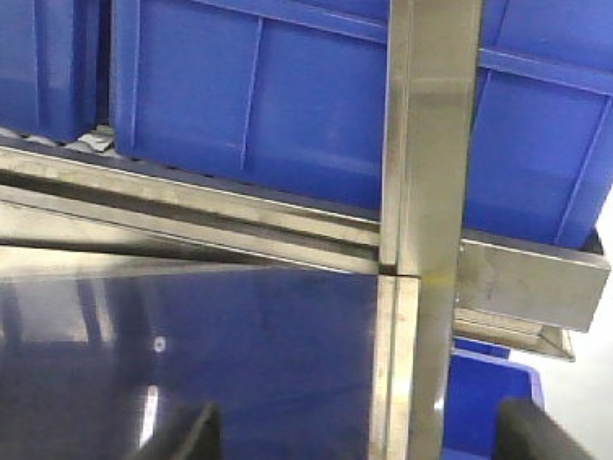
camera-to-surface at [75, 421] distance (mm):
490
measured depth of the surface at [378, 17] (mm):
652
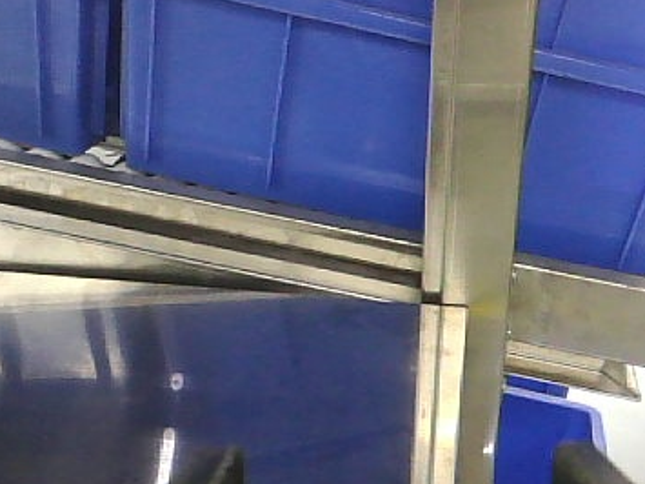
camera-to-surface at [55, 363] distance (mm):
584
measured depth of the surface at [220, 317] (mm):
631
